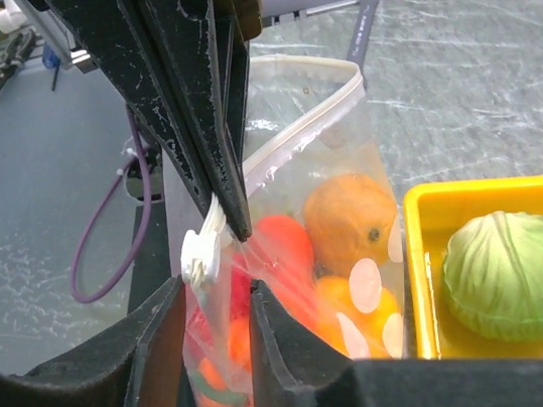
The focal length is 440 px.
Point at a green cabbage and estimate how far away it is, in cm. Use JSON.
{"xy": [519, 268], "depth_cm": 29.4}
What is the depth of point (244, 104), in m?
0.18
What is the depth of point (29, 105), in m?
0.70
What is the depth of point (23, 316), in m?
0.50
